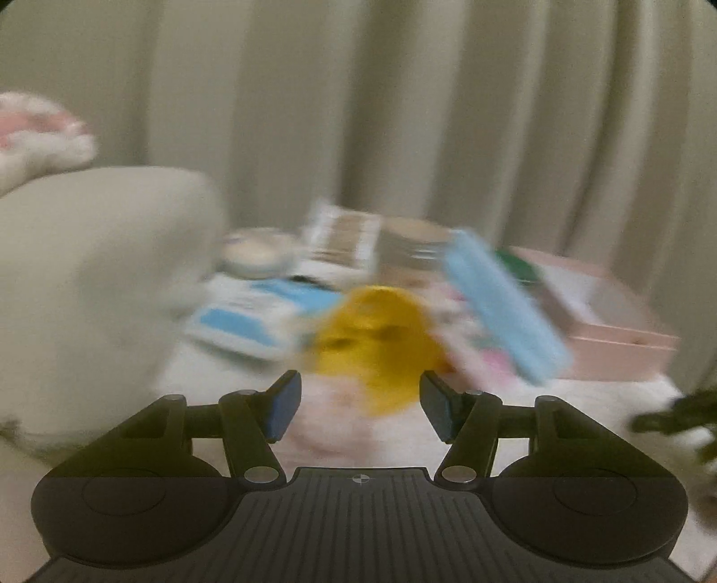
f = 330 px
the spot at column 354, row 179 to the yellow soft toy at pixel column 377, row 341 dist (centimetres): 30.3
the yellow soft toy at pixel column 377, row 341 depth from viewpoint (centimetres): 23.7
the spot at column 105, row 383 depth from viewpoint (centimetres): 14.2
